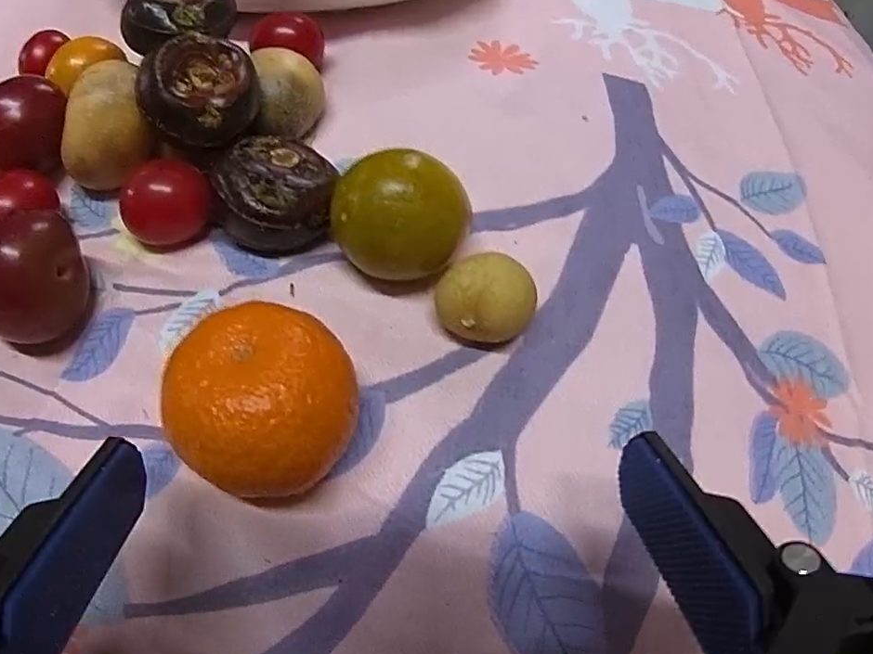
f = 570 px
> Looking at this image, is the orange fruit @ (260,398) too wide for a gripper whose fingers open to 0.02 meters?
Yes
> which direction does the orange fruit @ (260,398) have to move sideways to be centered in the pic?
Right
